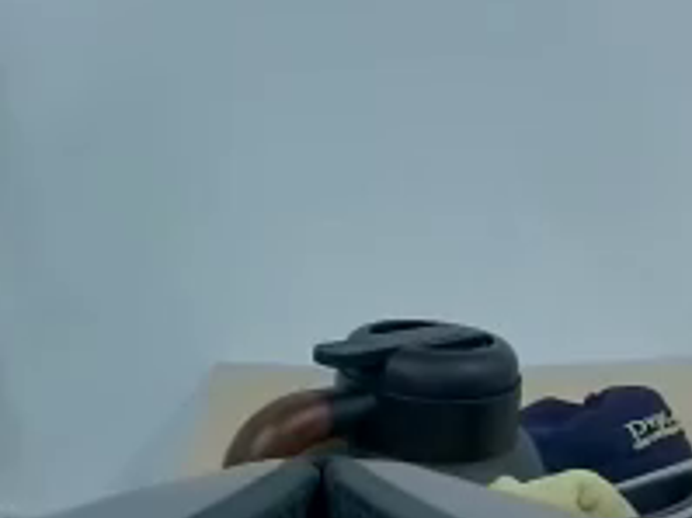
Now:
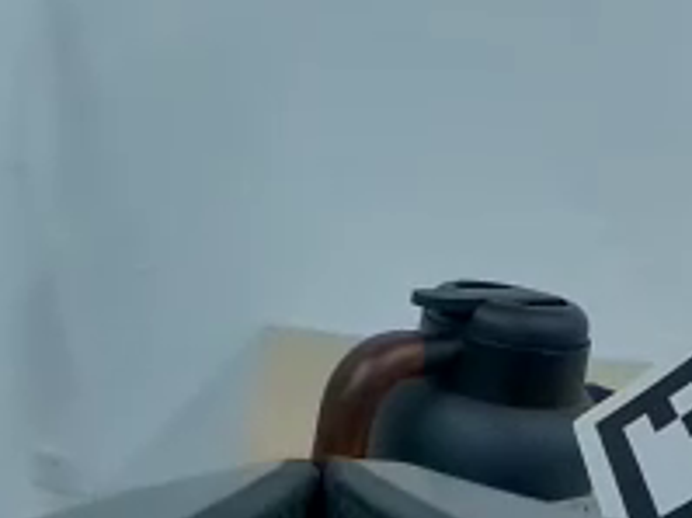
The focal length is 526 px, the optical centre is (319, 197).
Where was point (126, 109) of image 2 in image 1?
[53, 151]
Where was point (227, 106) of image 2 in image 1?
[155, 141]
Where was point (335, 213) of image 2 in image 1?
[274, 243]
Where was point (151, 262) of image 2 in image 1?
[89, 307]
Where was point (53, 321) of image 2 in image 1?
out of view
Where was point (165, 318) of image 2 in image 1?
[108, 364]
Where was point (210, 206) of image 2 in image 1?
[145, 246]
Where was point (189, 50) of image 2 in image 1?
[113, 86]
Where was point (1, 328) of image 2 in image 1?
out of view
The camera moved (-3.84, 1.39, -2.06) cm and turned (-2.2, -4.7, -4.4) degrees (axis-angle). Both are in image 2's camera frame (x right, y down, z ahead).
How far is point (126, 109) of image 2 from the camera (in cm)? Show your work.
Same point in image 1: (53, 151)
Lens distortion: too large to triangulate
Depth by eye ≈ 97.3 cm
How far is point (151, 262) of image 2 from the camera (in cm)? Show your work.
Same point in image 1: (89, 307)
Lens distortion: too large to triangulate
Depth by eye ≈ 98.0 cm
